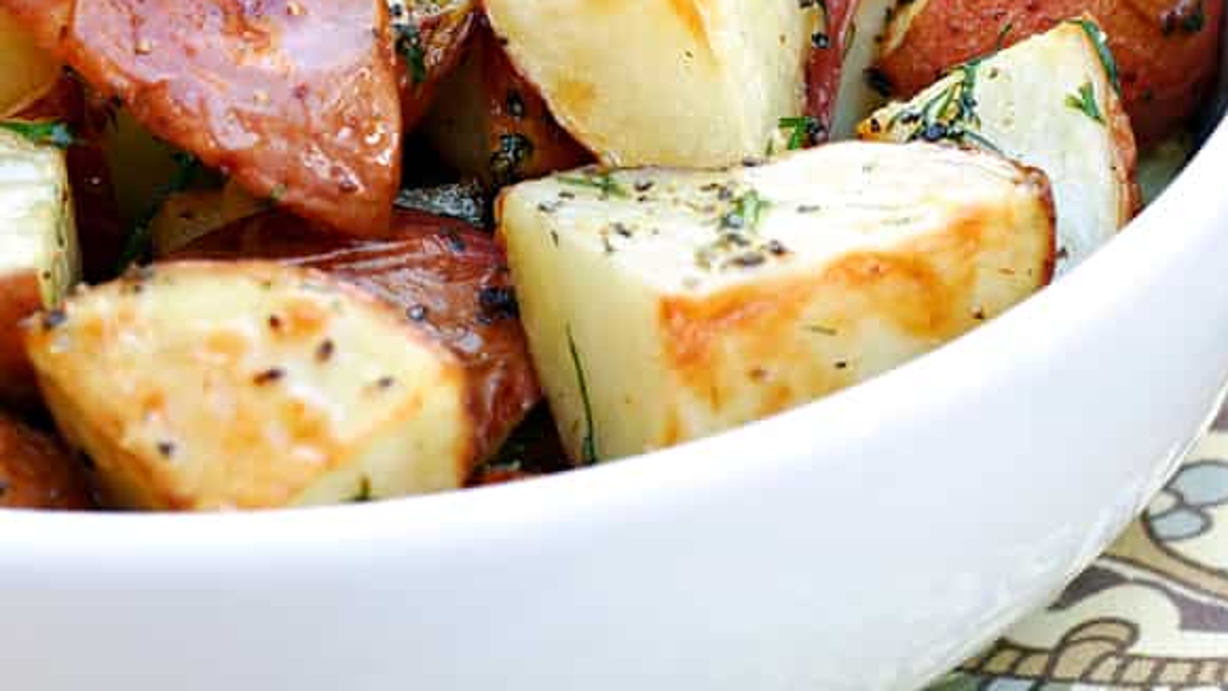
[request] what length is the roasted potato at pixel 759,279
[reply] roughly 4.7 centimetres
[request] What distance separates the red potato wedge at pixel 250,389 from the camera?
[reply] roughly 32.0 centimetres
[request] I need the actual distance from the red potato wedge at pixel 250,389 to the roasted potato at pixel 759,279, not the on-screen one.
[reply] roughly 4.4 centimetres
